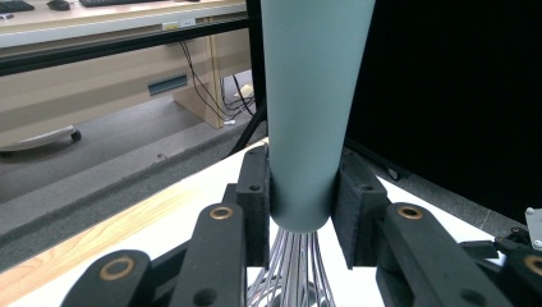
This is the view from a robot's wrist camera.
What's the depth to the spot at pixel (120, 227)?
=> 18in
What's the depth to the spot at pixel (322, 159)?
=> 3in
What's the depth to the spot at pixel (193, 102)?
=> 76in
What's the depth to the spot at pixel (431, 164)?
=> 34in
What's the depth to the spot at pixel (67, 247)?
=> 16in
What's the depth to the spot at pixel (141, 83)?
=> 54in
